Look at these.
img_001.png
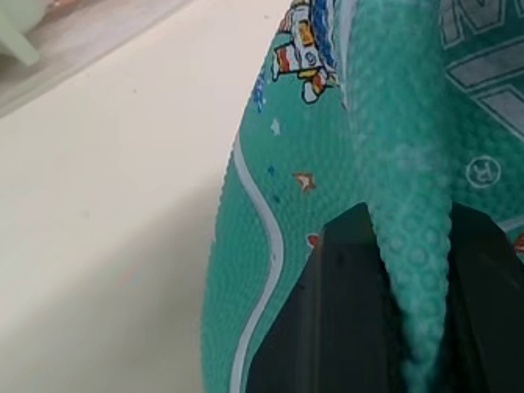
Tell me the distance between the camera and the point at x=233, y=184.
about 14.1 centimetres
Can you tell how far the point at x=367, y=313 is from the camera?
about 6.2 centimetres
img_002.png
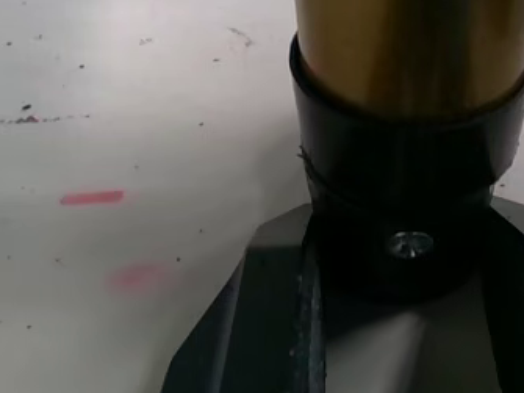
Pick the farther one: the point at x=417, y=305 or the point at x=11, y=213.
the point at x=11, y=213
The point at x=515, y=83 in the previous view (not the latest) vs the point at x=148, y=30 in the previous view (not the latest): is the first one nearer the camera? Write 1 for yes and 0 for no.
1
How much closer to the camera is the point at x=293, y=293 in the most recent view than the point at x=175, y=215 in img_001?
19.7 centimetres
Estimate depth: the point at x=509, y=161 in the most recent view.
about 7.8 centimetres
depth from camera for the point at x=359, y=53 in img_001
about 7.5 centimetres
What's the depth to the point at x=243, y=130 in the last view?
about 12.2 centimetres
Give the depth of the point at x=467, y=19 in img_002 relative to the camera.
about 5.9 centimetres
